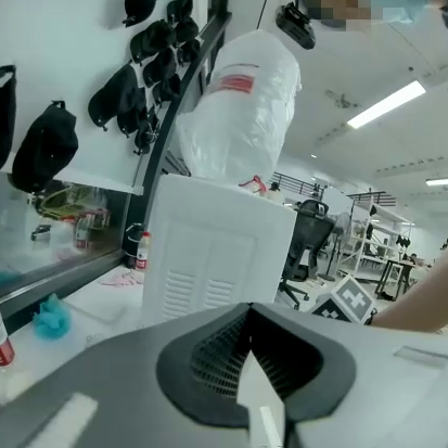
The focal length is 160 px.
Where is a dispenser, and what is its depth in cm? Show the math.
Pixel: (217, 255)
Endpoints: (149, 248), (281, 270)
Span in pixels = sqrt((281 - 149)^2 + (270 - 248)^2) = 134 px
Real span ≈ 26.1 cm
Distance = focal length * real span / span in pixels = 160 * 26.1 / 134 = 31.2 cm
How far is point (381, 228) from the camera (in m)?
3.263
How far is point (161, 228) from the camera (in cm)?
27.5
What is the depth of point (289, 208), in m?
0.319
